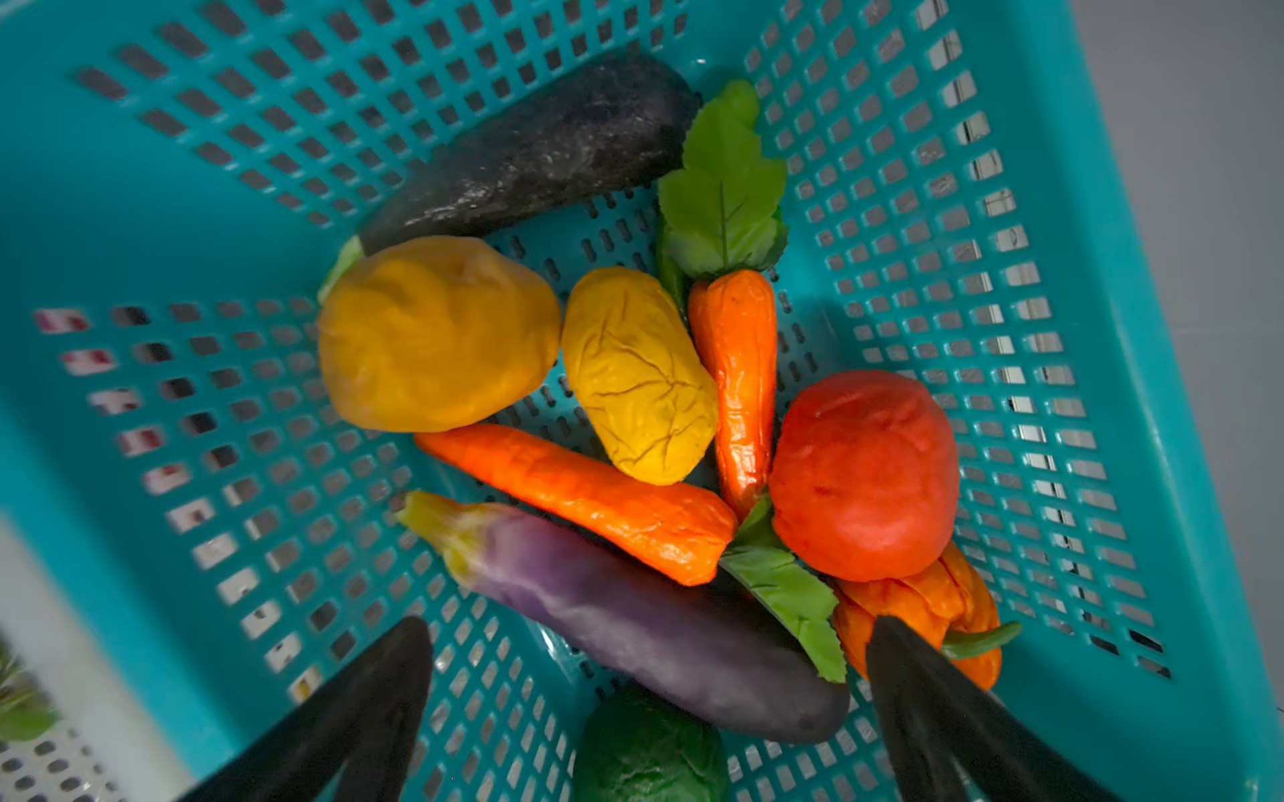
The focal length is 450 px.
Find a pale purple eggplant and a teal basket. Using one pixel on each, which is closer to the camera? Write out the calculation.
Pale purple eggplant: pixel (697, 644), depth ≈ 18.2 cm
Teal basket: pixel (211, 131), depth ≈ 12.6 cm
Comparison: 12.6 < 18.2
Answer: teal basket
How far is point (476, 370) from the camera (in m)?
0.153
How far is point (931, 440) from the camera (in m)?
0.155
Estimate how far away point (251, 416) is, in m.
0.146
